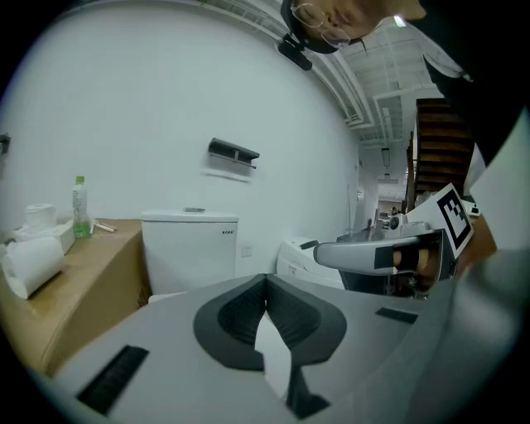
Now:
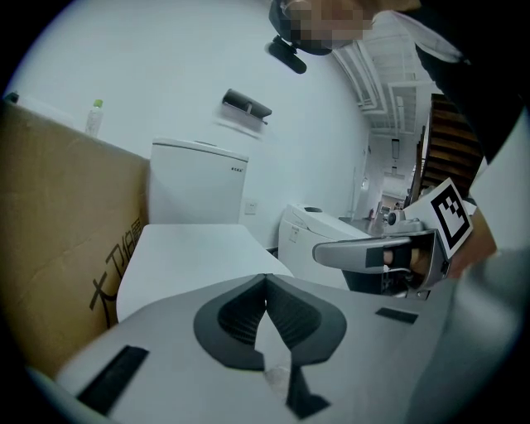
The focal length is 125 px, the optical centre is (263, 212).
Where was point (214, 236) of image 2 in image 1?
hidden
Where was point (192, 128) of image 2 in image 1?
[181, 183]
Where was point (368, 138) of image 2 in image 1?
[357, 152]
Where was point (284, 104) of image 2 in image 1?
[271, 142]
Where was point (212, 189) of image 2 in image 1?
[206, 255]
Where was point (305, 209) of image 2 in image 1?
[301, 246]
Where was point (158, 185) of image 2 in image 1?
[155, 258]
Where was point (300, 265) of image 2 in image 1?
hidden
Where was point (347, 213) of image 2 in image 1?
[345, 231]
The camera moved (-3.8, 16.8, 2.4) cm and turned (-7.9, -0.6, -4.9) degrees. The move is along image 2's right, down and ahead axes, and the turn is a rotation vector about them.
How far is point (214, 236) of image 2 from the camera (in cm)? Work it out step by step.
Same point in image 1: hidden, so can't triangulate
Estimated depth ~ 36.8 cm
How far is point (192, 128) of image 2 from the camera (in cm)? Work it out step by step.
Same point in image 1: (181, 183)
Lens distortion: too large to triangulate
Estimated depth ~ 51.7 cm
